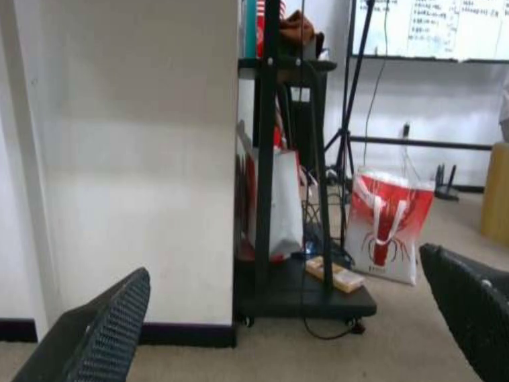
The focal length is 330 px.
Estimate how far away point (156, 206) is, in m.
0.773
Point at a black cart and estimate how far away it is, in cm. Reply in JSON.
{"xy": [296, 289], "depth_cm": 98.8}
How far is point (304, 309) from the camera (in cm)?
92.6
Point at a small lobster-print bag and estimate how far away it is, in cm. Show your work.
Pixel: (389, 227)
Edges: (348, 217), (419, 232)
Span in the image = sqrt((419 - 348)**2 + (232 - 217)**2) = 73 px
Actual span ~ 26.3 cm
Depth = focal length * actual span / span in the image = 330 * 26.3 / 73 = 118.9 cm
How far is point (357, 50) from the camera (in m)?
2.427
